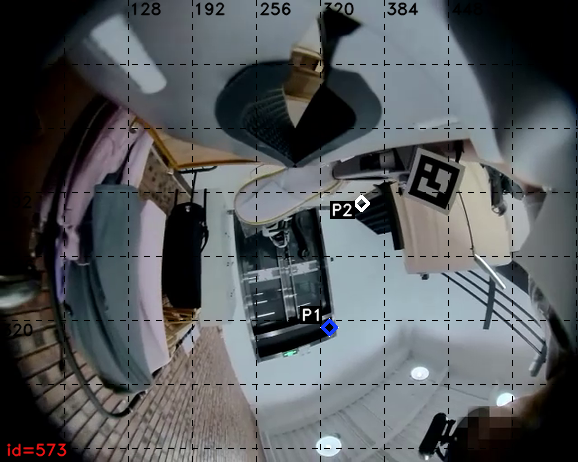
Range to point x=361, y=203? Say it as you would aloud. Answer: Three hundred centimetres.
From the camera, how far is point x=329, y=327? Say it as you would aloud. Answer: Two hundred ninety-one centimetres.
